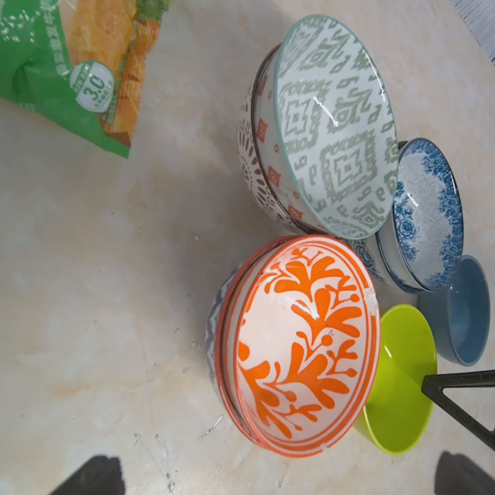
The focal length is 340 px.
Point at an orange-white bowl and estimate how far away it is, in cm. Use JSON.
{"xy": [301, 343], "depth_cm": 23.1}
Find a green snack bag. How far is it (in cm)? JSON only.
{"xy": [5, 26], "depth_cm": 13.5}
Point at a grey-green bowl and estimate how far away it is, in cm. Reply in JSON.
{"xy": [336, 126], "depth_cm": 25.1}
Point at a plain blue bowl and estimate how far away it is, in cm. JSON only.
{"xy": [461, 311], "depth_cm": 41.6}
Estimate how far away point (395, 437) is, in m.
0.299
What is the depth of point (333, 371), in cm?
22.5
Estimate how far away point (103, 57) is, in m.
0.157
